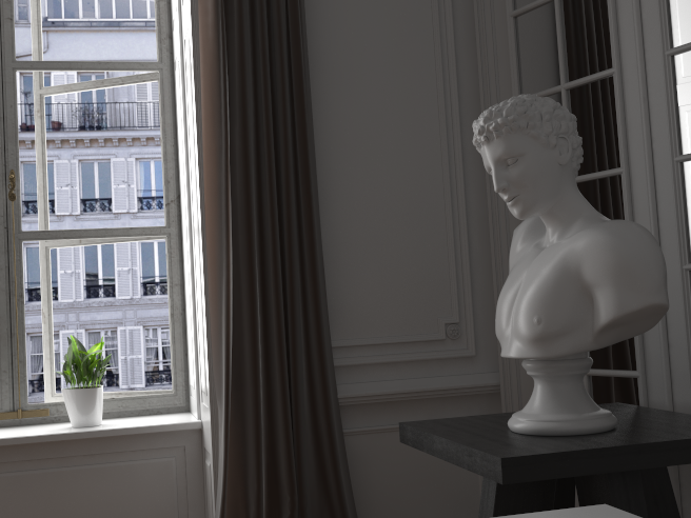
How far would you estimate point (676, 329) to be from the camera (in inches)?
114

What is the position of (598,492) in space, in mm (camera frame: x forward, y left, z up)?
(2385, -641, -591)

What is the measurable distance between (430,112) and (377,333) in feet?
2.96

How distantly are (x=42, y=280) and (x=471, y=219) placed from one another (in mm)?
2061

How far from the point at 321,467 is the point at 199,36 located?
163 cm

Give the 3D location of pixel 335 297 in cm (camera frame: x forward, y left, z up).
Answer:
(355, 4, -15)

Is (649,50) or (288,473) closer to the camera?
(649,50)

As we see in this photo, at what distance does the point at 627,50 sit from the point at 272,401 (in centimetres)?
171

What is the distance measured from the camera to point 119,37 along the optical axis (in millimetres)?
6891

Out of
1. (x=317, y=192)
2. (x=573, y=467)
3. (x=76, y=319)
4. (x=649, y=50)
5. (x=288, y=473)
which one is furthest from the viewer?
(x=76, y=319)

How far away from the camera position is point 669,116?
9.48 ft

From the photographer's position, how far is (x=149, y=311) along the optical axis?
6.82 m

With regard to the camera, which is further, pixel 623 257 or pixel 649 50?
pixel 649 50

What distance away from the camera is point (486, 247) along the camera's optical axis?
12.2 ft

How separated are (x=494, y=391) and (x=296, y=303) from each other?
0.89 m

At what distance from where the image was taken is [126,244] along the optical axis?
6816 millimetres

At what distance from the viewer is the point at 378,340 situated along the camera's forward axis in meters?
3.58

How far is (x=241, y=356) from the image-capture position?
3328mm

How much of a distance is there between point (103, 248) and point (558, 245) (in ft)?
16.1

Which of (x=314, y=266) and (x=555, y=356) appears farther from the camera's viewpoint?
(x=314, y=266)

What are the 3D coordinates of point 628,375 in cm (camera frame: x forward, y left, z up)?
(306, -92, -38)

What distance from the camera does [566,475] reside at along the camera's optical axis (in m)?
2.18

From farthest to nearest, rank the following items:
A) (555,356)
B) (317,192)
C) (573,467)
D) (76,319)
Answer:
1. (76,319)
2. (317,192)
3. (555,356)
4. (573,467)
